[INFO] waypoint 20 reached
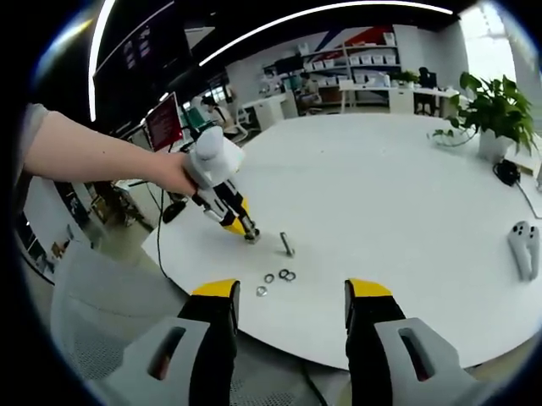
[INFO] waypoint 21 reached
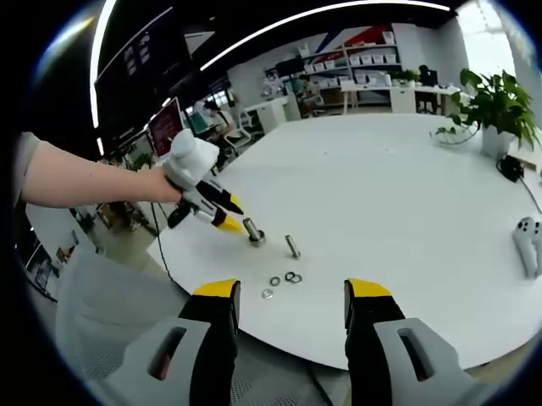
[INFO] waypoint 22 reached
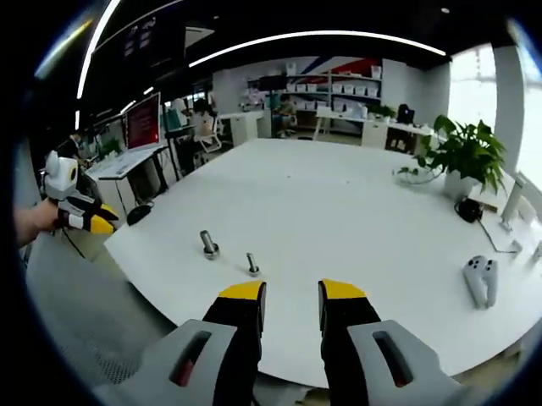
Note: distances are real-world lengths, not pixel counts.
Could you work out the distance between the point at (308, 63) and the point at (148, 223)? around 582.0 cm
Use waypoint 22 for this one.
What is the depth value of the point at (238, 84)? around 506.2 cm
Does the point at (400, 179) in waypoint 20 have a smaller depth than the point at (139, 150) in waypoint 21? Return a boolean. true
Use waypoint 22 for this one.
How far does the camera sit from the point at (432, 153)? around 51.1 cm
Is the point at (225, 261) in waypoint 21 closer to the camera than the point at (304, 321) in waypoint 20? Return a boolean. false
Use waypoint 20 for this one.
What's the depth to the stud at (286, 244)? around 30.1 cm
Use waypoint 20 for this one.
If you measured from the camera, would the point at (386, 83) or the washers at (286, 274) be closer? the washers at (286, 274)
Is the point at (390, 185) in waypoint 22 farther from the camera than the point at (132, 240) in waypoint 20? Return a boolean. false
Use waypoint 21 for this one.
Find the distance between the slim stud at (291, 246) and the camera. around 30.0 cm
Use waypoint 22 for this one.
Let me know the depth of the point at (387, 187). around 59.3 cm
